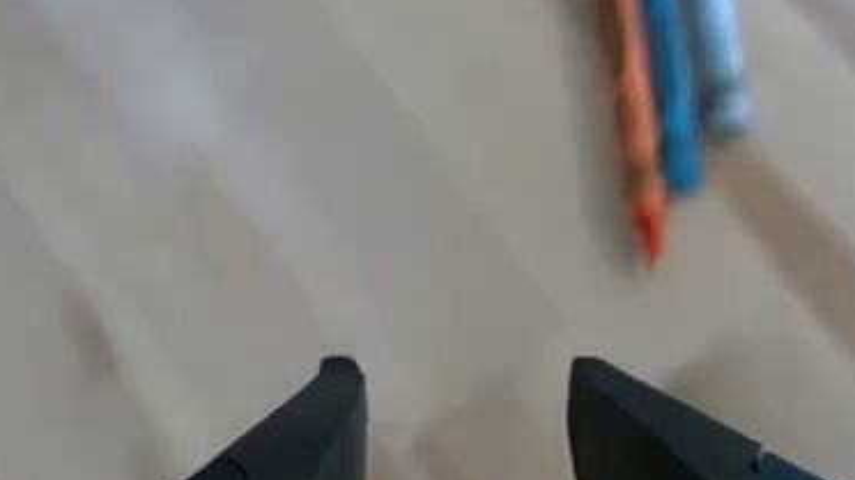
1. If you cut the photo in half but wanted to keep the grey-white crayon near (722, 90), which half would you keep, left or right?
Right.
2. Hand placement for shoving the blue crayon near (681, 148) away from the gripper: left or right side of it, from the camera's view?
Left.
